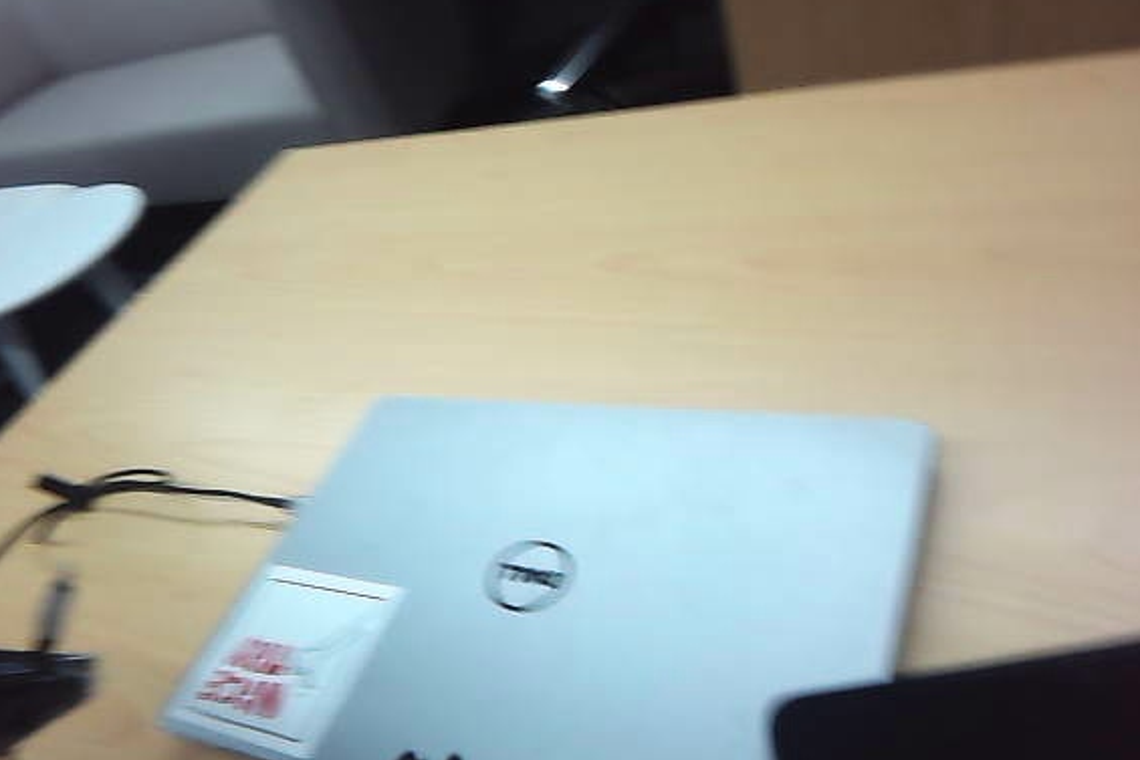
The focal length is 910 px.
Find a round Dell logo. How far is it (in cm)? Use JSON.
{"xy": [529, 573], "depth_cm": 43.5}
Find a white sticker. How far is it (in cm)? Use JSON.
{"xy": [273, 678], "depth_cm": 44.2}
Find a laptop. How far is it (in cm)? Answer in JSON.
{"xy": [574, 597], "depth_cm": 41.6}
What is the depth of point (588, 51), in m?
2.004
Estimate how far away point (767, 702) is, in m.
0.352
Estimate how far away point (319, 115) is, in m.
2.215
